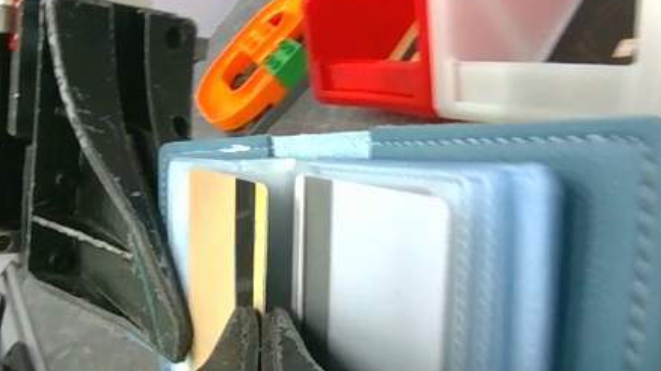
1. Which direction of camera yaw, left or right, would take the blue cover at x=621, y=160 farther from the middle of the image?
left
2. To move the tan credit card at x=225, y=198 toward the middle of the image, do I slide it right or left?
right
